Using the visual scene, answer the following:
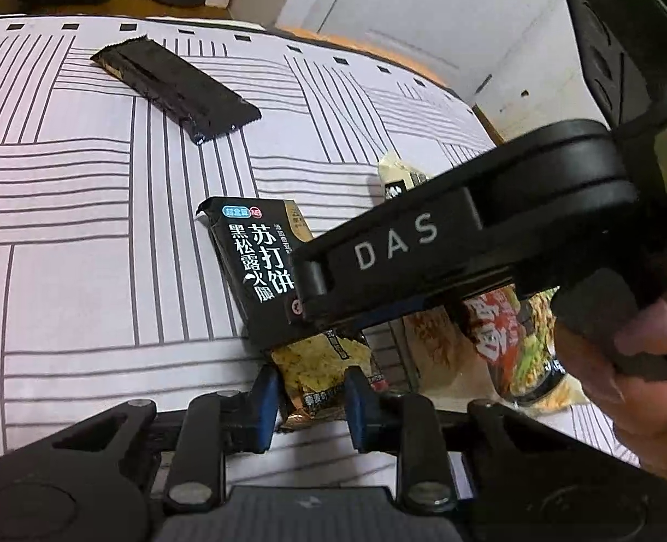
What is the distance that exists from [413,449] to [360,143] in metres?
0.27

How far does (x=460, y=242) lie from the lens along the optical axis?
0.07 meters

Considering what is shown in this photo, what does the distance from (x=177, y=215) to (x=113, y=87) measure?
126 millimetres

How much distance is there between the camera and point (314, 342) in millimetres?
162

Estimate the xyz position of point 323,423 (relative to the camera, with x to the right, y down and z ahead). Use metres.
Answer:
(-0.004, 0.067, 0.173)

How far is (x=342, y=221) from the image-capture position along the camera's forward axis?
0.25 meters

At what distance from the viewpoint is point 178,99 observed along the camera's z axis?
238 mm

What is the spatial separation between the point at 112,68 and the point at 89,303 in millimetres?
186

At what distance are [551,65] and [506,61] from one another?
0.22 m

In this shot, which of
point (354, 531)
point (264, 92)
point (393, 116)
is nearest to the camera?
point (354, 531)

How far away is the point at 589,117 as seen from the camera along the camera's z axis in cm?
127.9

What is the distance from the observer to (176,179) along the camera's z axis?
21.1 centimetres

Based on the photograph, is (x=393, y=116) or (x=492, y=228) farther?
(x=393, y=116)

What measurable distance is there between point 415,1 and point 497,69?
1.958 feet

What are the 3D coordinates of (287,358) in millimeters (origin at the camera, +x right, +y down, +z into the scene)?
(-18, 33, 153)

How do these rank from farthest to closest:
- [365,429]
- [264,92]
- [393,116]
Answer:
[393,116] > [264,92] > [365,429]

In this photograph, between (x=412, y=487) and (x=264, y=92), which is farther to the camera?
(x=264, y=92)

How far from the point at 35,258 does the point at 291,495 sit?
162 millimetres

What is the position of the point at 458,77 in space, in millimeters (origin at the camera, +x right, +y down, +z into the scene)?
(538, -817, 1548)

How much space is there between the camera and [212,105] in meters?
0.25

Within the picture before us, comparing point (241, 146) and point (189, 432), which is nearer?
point (189, 432)

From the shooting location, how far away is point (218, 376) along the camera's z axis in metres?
0.16

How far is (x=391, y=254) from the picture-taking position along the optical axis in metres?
0.08
